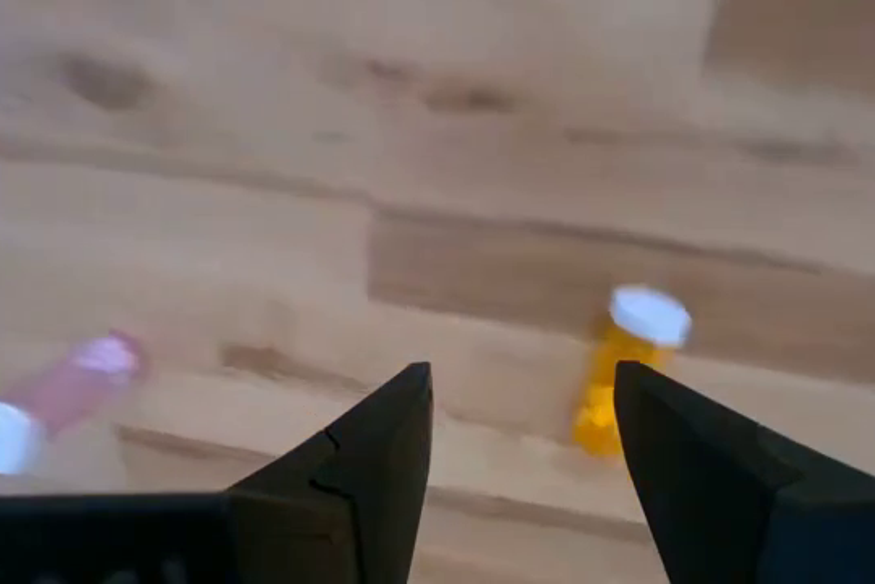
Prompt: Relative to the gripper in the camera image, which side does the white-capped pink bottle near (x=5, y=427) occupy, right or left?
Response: left

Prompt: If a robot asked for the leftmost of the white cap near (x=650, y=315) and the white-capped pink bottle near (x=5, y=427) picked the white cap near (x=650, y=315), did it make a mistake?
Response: yes

